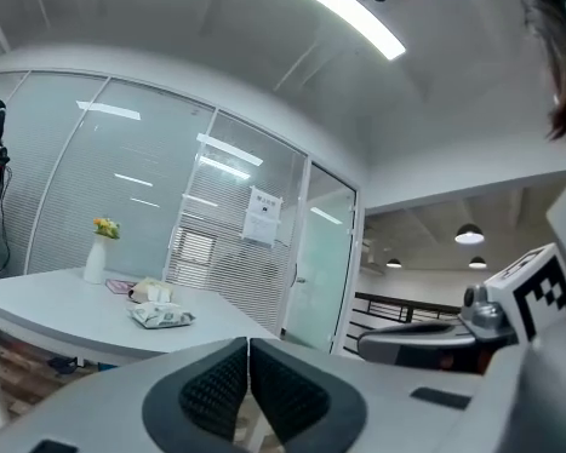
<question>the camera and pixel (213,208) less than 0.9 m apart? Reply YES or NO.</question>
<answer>NO</answer>
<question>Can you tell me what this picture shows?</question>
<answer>It shows a wide-angle view past a dark gripper toward a white table with a flower vase and a few packs on it, in a room with glass partition walls, blinds and ceiling lights.</answer>
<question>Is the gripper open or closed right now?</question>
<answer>The gripper looks closed, with its two dark fingers meeting at the tips.</answer>
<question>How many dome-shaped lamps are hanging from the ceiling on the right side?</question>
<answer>There are three dome-shaped hanging lamps.</answer>
